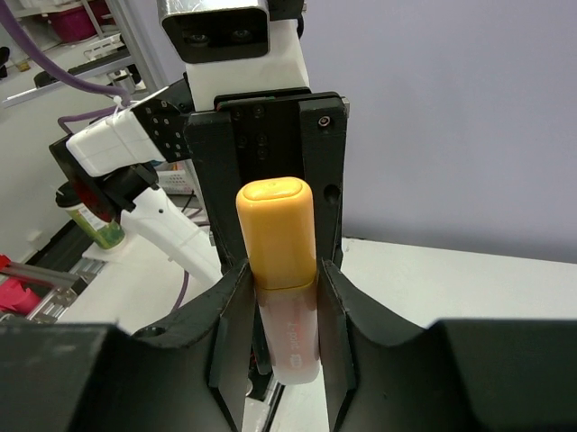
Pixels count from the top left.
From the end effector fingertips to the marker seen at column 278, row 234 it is 4 centimeters.
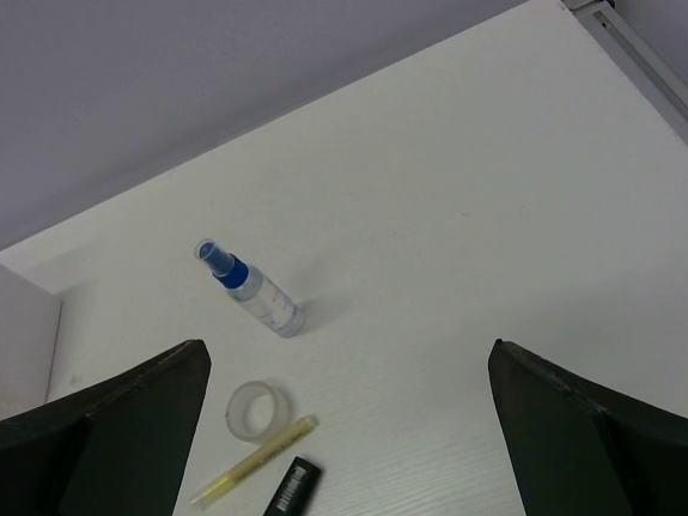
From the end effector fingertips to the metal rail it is 45 centimeters.
